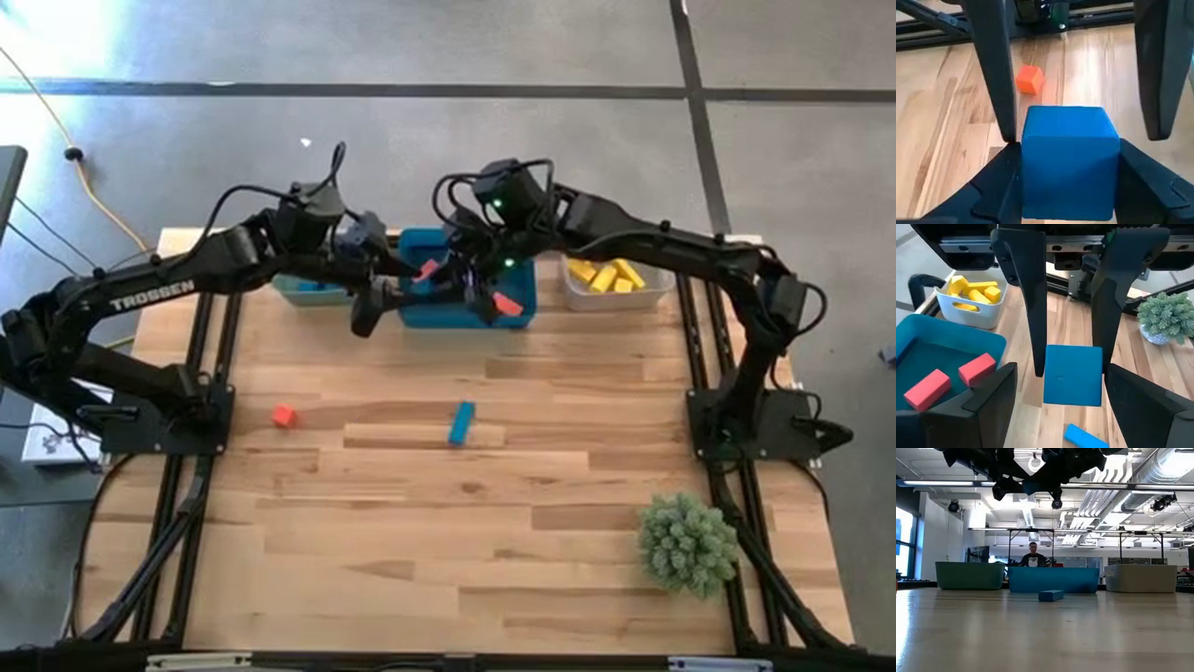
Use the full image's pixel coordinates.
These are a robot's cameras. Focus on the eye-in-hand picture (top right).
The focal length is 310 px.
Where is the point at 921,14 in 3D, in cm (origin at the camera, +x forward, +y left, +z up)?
(53.3, 21.6, 17.1)

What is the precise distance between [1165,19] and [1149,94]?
26mm

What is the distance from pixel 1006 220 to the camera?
69mm

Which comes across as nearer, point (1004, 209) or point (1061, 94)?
point (1004, 209)

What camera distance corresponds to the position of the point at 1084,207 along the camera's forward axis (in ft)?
0.324

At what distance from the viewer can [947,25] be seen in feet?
1.803

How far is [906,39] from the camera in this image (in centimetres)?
61.2

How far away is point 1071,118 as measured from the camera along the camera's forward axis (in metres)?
0.107

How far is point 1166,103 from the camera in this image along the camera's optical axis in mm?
103

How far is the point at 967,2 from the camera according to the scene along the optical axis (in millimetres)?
88

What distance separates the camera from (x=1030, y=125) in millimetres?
101

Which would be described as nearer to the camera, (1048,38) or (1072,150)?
(1072,150)

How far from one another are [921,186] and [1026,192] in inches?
14.82

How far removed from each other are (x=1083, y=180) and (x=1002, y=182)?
31 millimetres

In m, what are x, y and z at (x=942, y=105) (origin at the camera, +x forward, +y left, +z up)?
(0.507, 0.167, 0.011)

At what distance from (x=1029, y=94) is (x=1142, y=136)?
0.176 meters

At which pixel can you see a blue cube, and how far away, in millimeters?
[1068, 163], 95 millimeters

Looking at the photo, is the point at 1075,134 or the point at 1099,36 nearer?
the point at 1075,134
